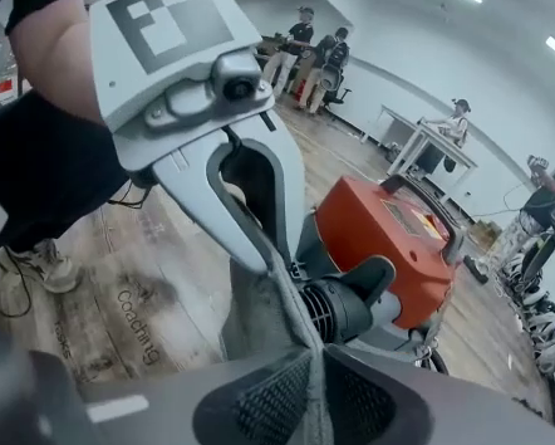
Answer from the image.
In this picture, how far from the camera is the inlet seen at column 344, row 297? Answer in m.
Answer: 0.14
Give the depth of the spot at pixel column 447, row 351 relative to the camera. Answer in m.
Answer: 0.49
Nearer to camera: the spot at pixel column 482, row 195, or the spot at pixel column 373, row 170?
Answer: spot at pixel column 373, row 170
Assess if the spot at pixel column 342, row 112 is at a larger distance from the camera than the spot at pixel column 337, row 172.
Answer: yes
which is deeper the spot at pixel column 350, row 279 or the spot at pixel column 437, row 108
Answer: spot at pixel column 437, row 108
